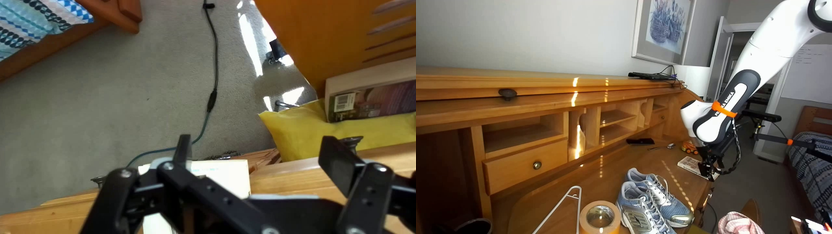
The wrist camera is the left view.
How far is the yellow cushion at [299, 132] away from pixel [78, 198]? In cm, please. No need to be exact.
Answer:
roughly 39 centimeters
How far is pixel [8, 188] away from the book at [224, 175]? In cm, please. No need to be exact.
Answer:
roughly 208 centimeters
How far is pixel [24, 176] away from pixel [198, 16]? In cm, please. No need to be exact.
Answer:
roughly 156 centimeters
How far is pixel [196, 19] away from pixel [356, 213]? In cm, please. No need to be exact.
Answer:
roughly 113 centimeters
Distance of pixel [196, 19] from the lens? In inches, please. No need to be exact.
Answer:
roughly 43 inches
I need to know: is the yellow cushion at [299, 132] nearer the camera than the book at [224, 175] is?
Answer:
no
